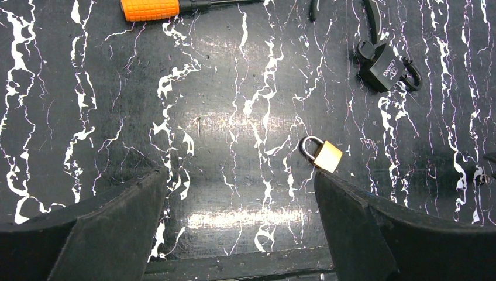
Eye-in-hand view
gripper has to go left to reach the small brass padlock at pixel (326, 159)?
No.
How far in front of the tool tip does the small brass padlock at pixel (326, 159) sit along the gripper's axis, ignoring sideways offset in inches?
4.6in.
